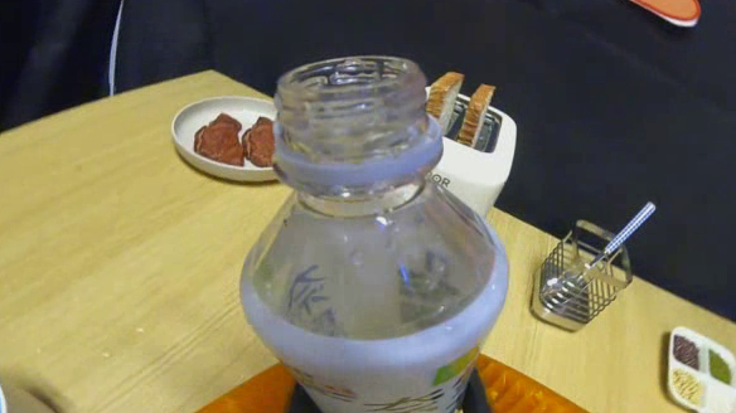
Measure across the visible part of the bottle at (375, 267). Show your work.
True size ~ 5.9 cm
Opposite edges: (255, 244), (507, 294)
Size in pixels = sqrt((507 - 255)**2 + (294 - 244)**2) = 257 px
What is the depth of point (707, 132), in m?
0.426
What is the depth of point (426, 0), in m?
0.523
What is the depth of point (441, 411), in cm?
10.3
